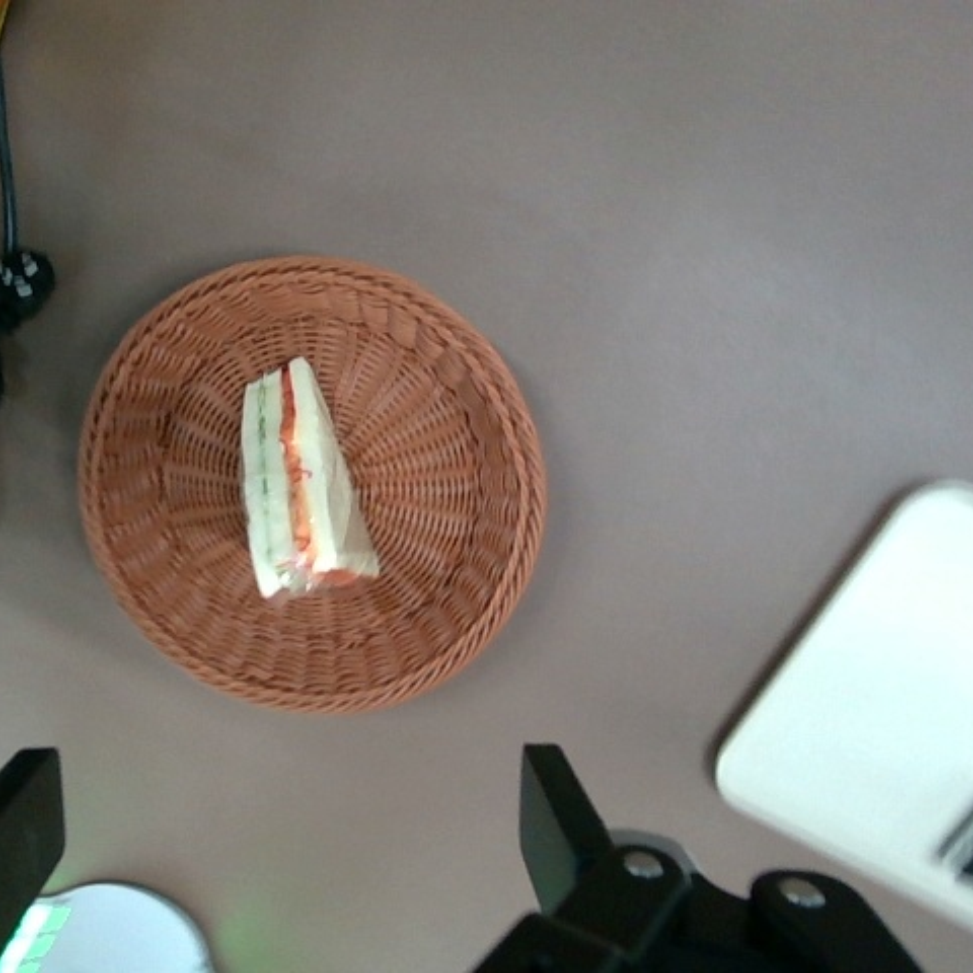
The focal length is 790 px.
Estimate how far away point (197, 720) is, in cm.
60.6
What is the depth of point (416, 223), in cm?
49.8
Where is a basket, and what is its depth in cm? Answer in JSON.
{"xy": [438, 440], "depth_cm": 51.6}
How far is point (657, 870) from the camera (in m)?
0.103
